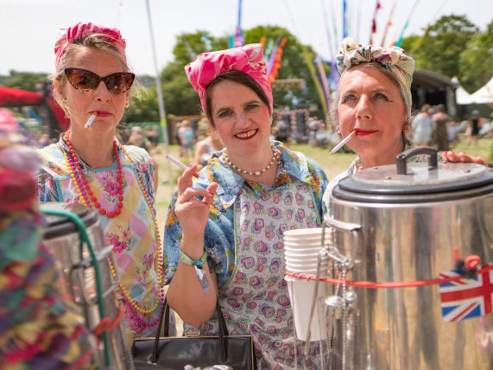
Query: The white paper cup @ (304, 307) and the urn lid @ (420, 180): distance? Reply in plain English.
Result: About 11.2 in, straight-line.
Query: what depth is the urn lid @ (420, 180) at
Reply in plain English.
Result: Depth: 33.8 in.
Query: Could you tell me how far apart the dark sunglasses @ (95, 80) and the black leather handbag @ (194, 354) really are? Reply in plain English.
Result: approx 26.9 in
